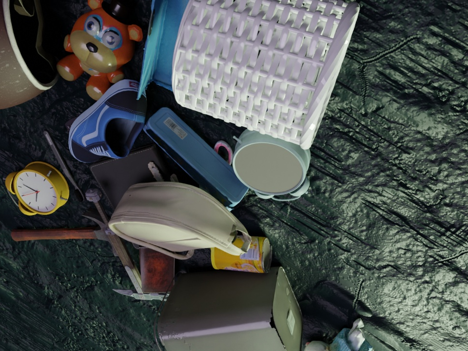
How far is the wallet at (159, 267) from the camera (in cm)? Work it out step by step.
Edges: (156, 251), (156, 293)
True size across the line of sight: about 8.6 cm
Size in pixels = 293 - 251 = 42 px
Focal length: about 450 px
Distance from the camera = focal length * true size / size in pixels = 450 * 8.6 / 42 = 92.1 cm
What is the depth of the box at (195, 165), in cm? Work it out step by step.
Edges: (153, 114), (241, 201)
True size across the line of sight: about 21.2 cm
Size in pixels = sqrt((241 - 153)^2 + (201 - 114)^2) = 124 px
Distance from the camera = focal length * true size / size in pixels = 450 * 21.2 / 124 = 76.9 cm
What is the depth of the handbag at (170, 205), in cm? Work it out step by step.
Edges: (128, 188), (245, 253)
True size across the line of sight: about 23.6 cm
Size in pixels = sqrt((245 - 128)^2 + (253 - 188)^2) = 134 px
Distance from the camera = focal length * true size / size in pixels = 450 * 23.6 / 134 = 79.3 cm
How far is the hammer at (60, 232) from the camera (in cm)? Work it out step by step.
Edges: (11, 231), (106, 232)
True size across the line of sight: about 21.7 cm
Size in pixels = sqrt((106 - 11)^2 + (232 - 231)^2) = 95 px
Distance from the camera = focal length * true size / size in pixels = 450 * 21.7 / 95 = 102.8 cm
